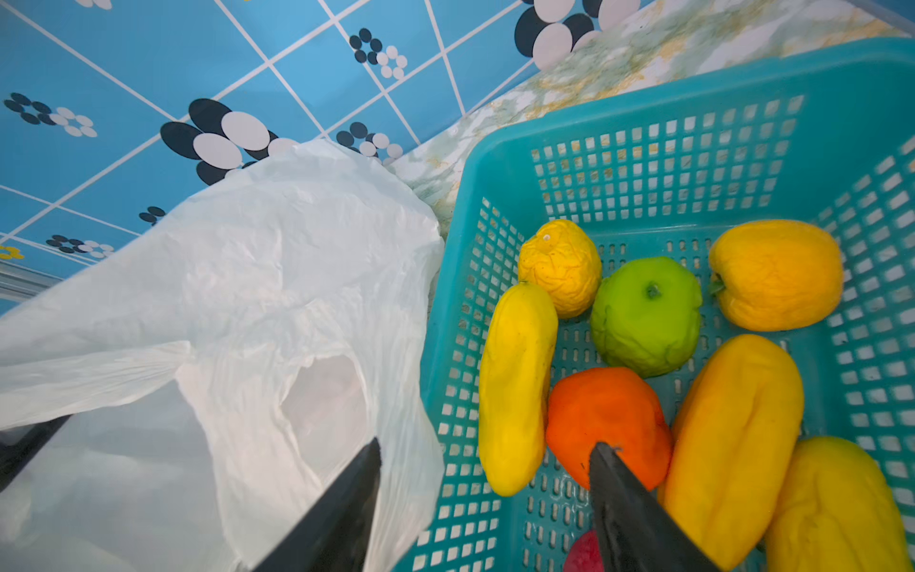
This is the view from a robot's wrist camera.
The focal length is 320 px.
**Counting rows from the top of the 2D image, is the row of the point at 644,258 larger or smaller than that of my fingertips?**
Smaller.

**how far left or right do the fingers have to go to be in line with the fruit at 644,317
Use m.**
Right: 0.10 m.

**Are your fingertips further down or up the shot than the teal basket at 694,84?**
Down.

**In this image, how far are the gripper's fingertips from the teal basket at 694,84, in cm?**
Roughly 24 cm.

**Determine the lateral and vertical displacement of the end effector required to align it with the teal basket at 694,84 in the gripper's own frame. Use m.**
Right: 0.13 m, up: 0.10 m.

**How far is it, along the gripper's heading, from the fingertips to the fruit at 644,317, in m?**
Roughly 0.10 m.

